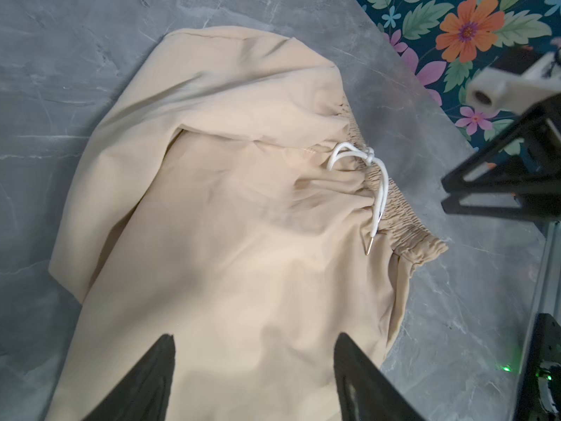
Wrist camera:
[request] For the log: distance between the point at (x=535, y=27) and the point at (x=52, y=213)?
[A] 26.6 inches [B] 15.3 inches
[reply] A
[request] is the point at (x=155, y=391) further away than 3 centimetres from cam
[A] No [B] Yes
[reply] B
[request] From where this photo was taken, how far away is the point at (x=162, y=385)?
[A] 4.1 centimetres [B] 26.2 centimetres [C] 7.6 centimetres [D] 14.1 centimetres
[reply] C
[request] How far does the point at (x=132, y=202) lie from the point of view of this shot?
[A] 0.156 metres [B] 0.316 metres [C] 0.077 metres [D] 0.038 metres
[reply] A
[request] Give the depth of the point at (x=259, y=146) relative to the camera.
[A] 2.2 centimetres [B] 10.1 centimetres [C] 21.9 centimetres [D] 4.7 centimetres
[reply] C
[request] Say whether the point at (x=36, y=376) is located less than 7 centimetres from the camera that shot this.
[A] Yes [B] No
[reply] B
